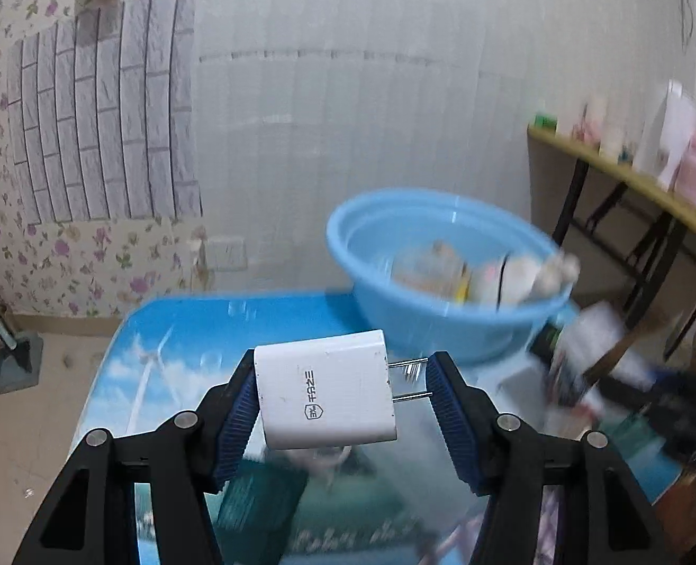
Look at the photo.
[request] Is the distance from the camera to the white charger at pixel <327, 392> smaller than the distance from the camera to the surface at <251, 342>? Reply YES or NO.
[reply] YES.
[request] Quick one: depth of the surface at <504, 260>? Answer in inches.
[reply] 10.8 inches.
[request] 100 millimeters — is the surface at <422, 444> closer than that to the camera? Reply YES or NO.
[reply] NO.
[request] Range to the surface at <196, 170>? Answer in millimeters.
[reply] 699 millimeters.
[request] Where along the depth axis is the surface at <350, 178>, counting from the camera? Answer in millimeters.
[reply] 784 millimeters.
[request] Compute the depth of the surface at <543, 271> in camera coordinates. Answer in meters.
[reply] 0.223 meters.
